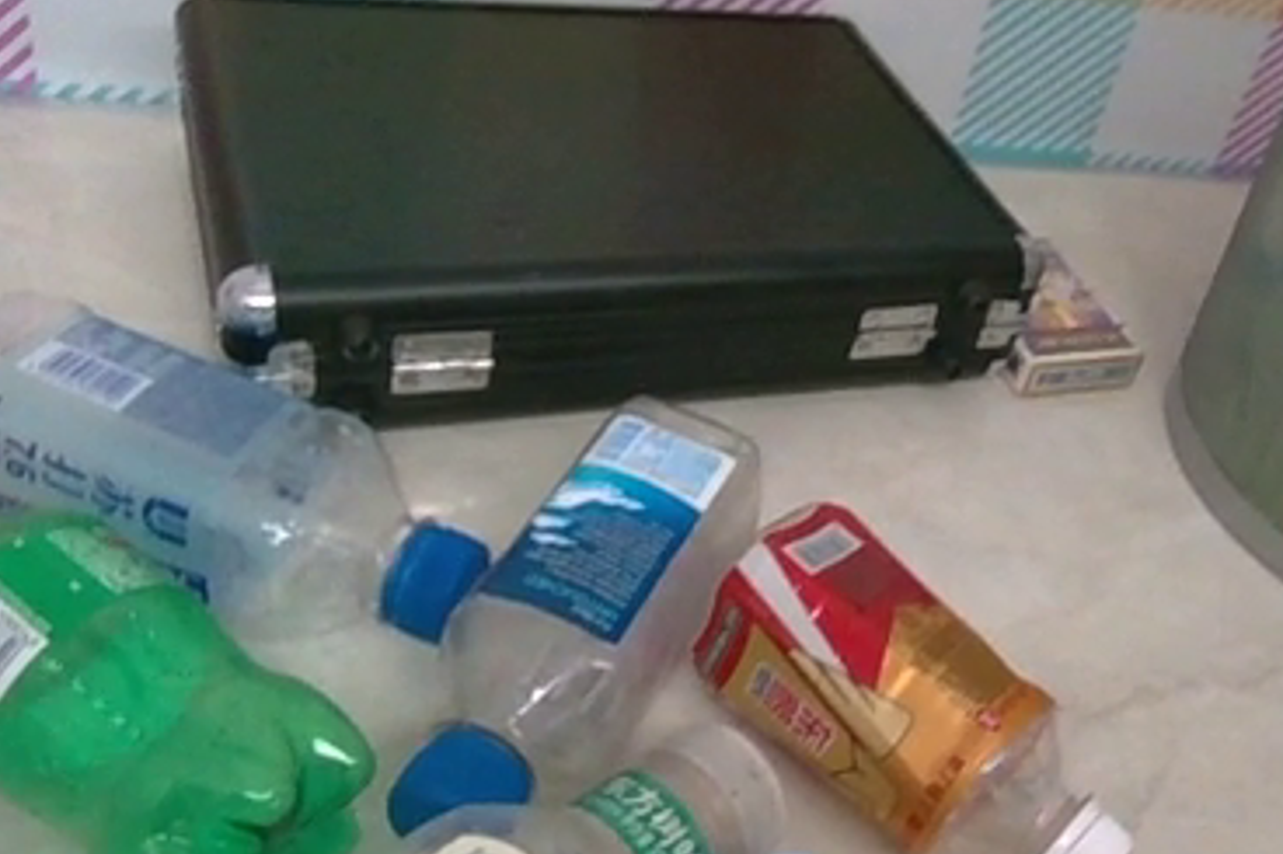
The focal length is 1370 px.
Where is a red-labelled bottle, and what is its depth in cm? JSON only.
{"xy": [880, 702], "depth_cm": 36.6}
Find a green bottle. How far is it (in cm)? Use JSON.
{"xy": [78, 702], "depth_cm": 30.5}
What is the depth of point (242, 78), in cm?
48.9
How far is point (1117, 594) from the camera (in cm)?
49.4
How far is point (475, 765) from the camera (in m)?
0.33
